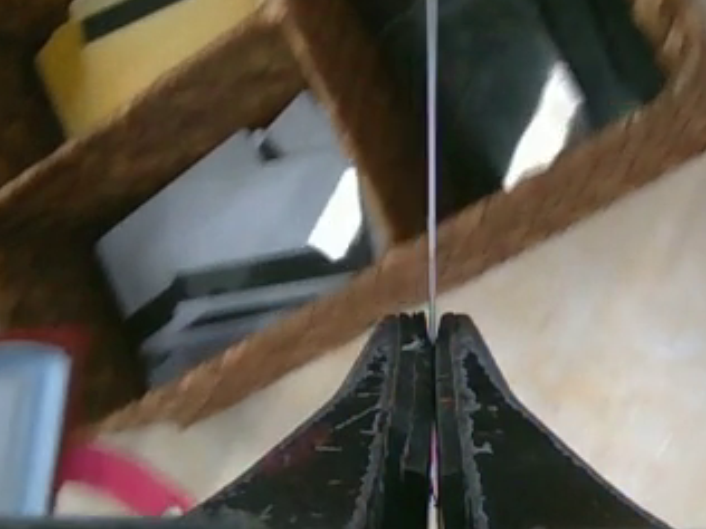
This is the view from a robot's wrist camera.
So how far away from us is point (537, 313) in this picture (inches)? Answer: 13.8
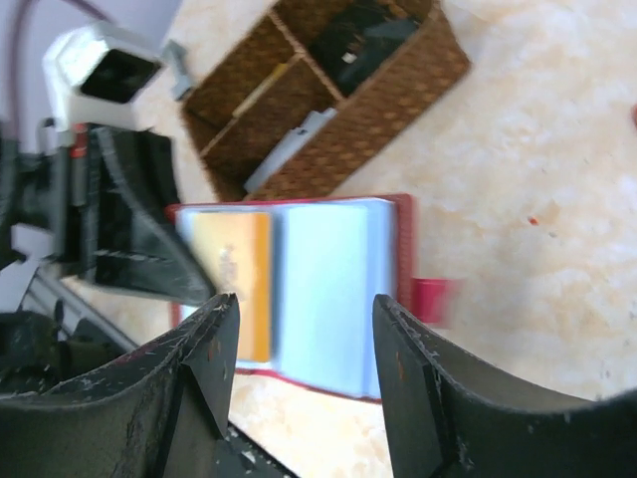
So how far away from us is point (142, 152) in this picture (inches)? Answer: 11.0
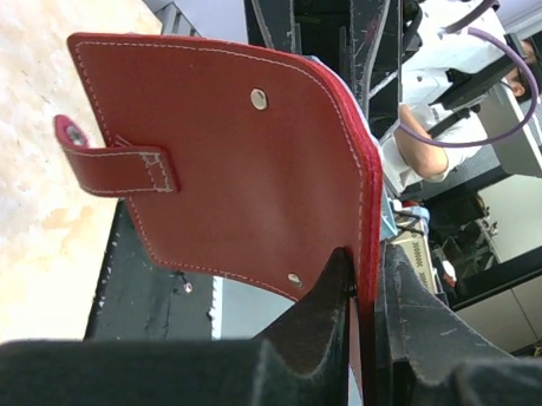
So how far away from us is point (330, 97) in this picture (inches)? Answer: 4.9
